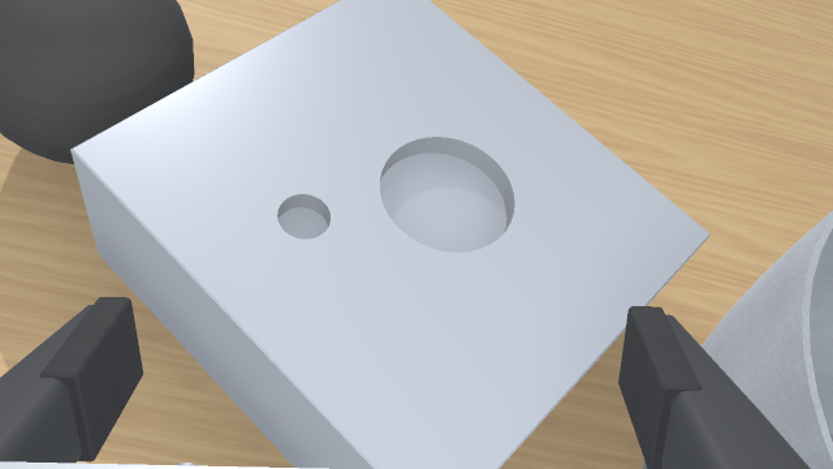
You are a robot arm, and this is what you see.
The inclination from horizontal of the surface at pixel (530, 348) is 0°.
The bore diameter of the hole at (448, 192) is 4cm.
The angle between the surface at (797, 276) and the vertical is 0°.
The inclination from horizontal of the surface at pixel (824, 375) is 74°.
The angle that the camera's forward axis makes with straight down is 33°.
